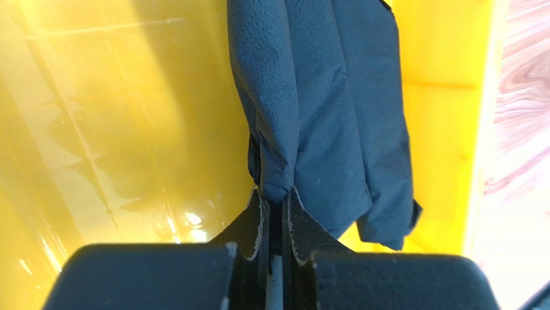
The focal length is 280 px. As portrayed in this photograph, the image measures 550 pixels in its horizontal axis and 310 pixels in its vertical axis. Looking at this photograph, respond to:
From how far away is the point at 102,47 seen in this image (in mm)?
121

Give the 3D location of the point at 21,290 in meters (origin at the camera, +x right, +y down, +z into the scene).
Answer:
(-0.123, 0.063, 0.132)

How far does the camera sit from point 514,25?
23.4cm

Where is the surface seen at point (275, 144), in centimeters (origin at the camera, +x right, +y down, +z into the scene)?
(-0.1, -0.6, 11.4)

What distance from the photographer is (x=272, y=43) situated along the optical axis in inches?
4.01

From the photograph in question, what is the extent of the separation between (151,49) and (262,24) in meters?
0.061

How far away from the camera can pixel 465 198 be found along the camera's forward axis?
16.8 cm

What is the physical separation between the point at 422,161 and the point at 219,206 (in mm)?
134

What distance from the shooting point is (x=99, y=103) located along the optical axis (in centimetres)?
12.6

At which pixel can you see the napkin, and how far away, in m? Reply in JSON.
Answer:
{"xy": [322, 116], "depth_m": 0.141}

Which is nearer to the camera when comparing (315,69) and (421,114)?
(315,69)

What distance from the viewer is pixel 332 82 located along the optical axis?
5.51 inches

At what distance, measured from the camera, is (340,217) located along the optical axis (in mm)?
156

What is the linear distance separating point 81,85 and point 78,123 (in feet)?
0.057

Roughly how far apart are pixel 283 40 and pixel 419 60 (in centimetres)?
10.2

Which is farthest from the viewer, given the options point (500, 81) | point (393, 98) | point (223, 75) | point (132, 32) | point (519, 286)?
point (519, 286)

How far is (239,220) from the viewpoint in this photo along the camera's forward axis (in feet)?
0.312

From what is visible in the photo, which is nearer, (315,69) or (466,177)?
(315,69)
